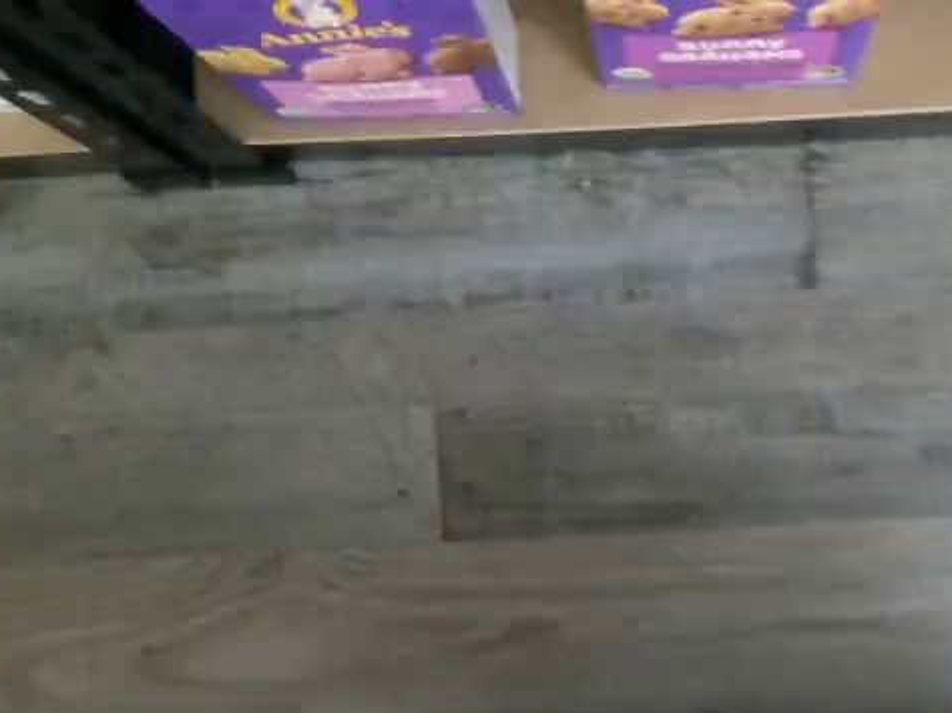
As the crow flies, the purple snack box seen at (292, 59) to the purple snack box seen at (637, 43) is 6.6 inches.
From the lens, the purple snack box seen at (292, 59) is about 22.4 inches away.
